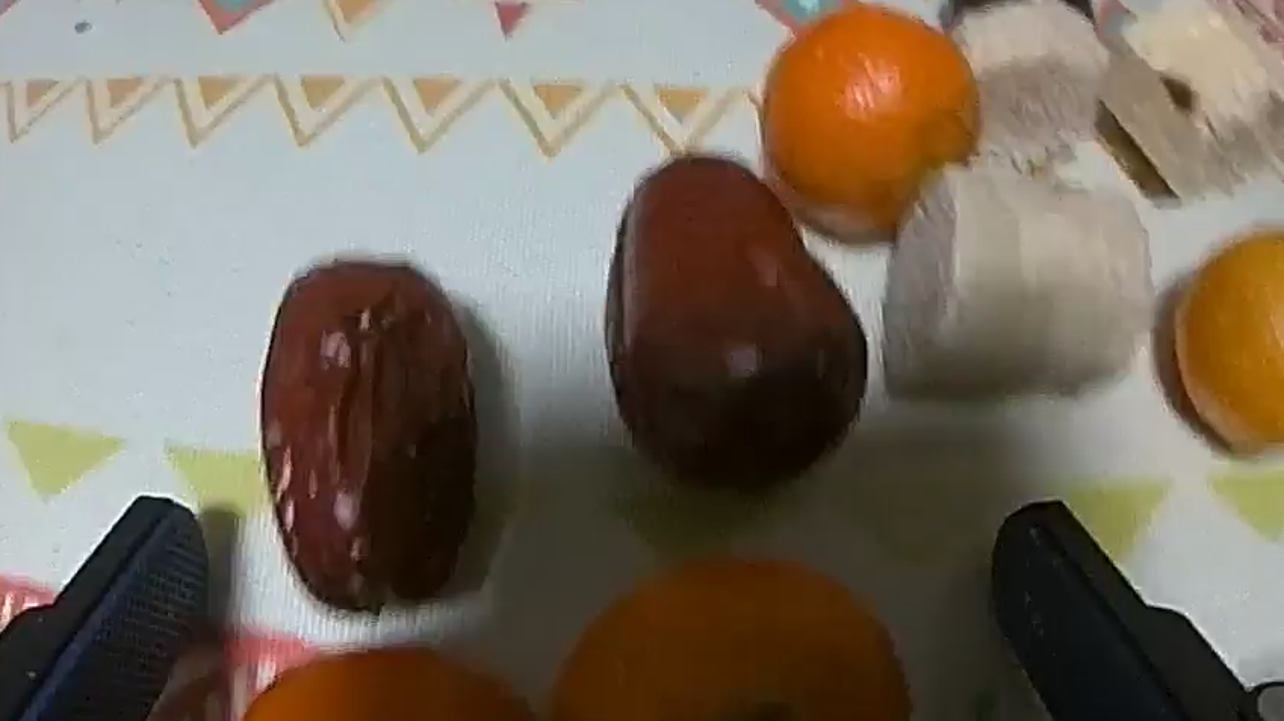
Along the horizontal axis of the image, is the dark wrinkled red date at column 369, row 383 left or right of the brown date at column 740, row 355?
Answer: left
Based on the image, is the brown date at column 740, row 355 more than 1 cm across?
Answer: Yes
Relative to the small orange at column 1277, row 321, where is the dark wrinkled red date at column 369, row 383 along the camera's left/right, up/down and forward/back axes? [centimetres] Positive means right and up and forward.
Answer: -11.7, -0.5, -0.1
